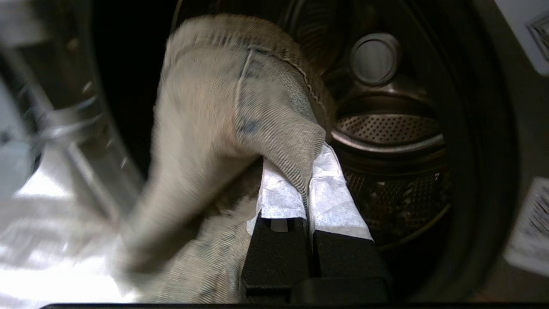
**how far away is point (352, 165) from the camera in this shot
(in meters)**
~0.653 meters

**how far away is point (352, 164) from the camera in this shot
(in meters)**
~0.653 meters

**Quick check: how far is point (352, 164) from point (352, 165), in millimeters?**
~3 millimeters

